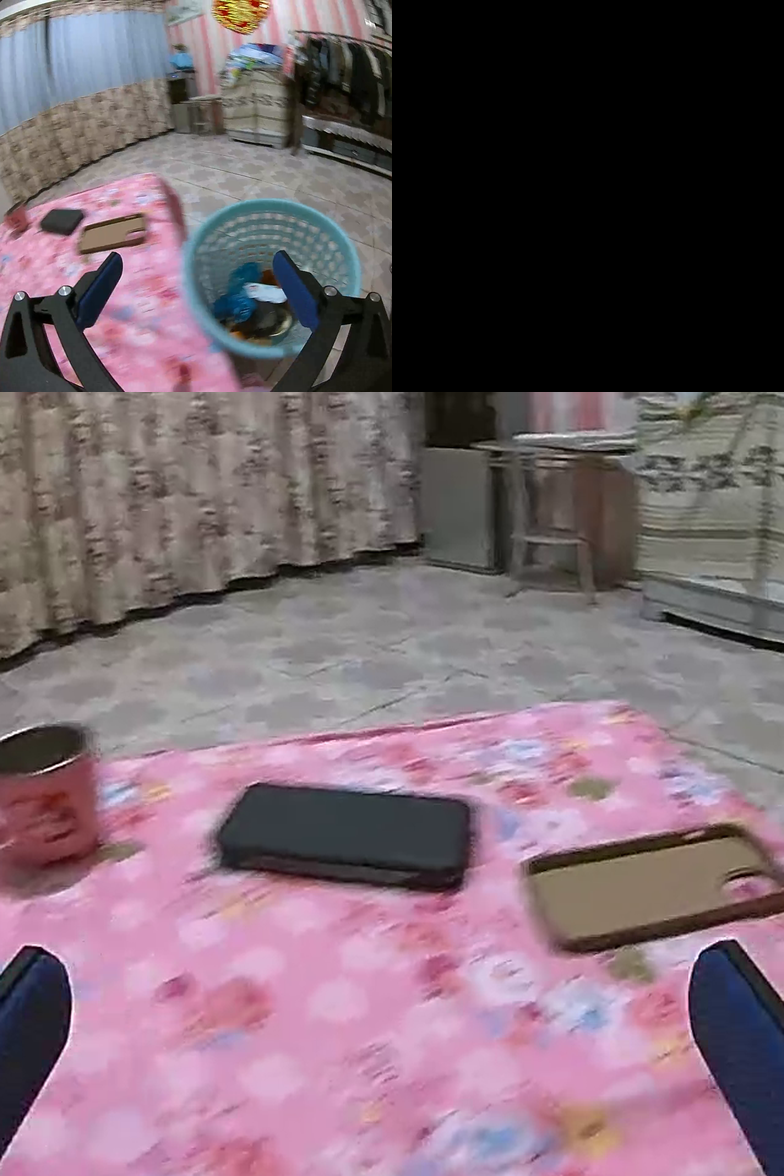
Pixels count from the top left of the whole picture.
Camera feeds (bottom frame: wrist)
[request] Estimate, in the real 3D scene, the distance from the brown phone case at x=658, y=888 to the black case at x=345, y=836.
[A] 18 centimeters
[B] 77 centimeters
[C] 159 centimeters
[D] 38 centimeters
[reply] A
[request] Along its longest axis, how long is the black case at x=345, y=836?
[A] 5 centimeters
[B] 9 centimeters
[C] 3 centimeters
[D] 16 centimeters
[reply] D
